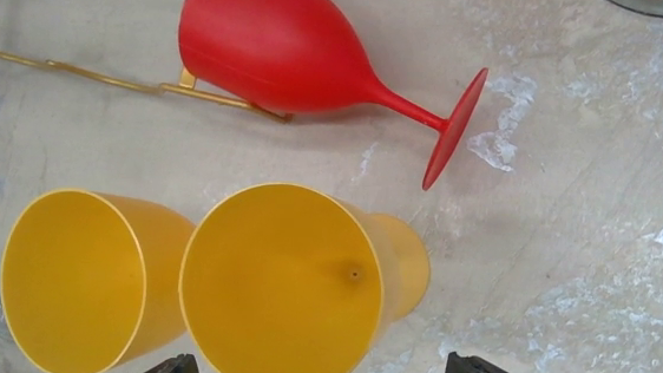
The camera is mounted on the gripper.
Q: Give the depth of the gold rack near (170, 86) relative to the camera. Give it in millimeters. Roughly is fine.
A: 338
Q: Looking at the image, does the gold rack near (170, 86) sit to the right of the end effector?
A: Nope.
